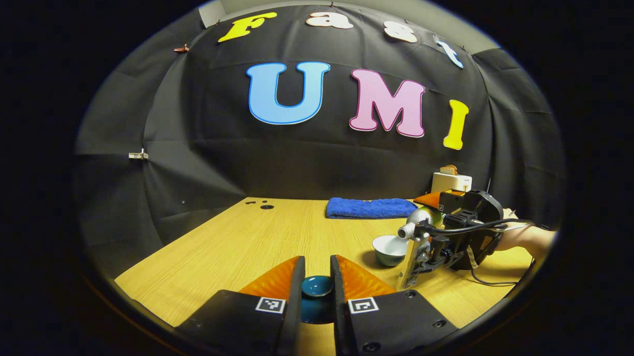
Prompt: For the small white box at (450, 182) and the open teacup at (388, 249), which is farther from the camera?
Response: Probably the small white box.

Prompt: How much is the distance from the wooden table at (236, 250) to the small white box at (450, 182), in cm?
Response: The distance is about 87.2 centimeters.

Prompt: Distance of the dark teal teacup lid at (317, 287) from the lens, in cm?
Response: Maybe 10.0 centimeters.

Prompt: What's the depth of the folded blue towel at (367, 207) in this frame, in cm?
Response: It's 56.5 centimeters away.

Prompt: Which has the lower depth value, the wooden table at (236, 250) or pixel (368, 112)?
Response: Going with the wooden table at (236, 250).

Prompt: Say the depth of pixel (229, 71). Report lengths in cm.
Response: I'd say 48.3 centimeters.

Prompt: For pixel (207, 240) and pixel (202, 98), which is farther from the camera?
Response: The more distant is pixel (202, 98).

